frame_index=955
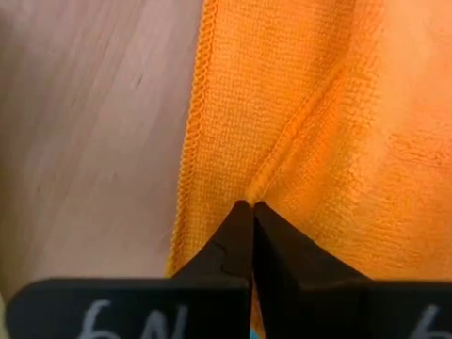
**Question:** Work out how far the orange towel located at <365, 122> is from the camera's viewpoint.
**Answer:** 102 millimetres

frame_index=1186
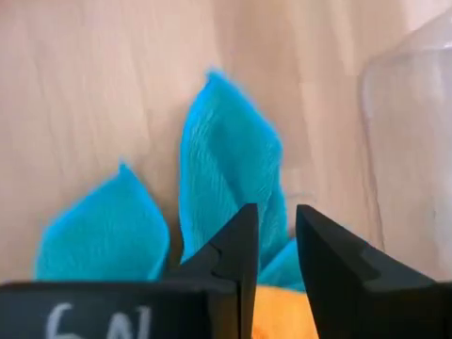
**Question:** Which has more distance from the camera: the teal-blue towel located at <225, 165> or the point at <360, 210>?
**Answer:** the point at <360, 210>

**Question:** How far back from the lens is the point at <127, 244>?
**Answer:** 158 millimetres

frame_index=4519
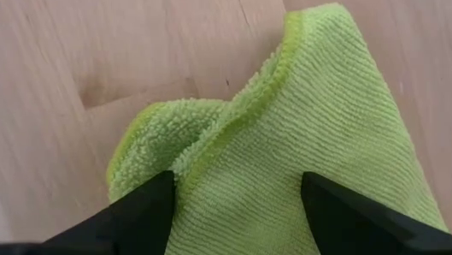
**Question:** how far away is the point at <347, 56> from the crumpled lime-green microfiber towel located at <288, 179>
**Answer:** 51 millimetres

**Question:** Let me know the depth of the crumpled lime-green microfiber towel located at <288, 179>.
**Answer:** 107 millimetres

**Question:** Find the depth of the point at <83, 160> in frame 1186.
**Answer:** 160 millimetres

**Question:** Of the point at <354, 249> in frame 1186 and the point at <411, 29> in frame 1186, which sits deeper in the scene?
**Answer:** the point at <411, 29> in frame 1186

